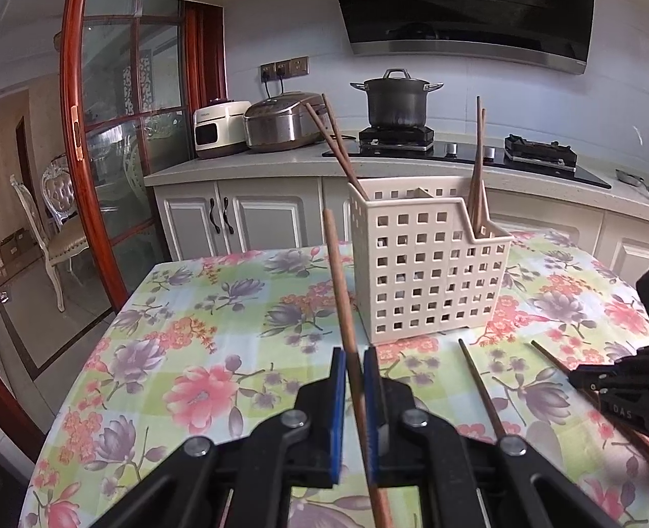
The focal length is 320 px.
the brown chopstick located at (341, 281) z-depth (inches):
6.5
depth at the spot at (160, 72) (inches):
46.3
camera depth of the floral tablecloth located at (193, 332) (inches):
13.7
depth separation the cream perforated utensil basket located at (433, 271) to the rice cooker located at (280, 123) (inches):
29.4
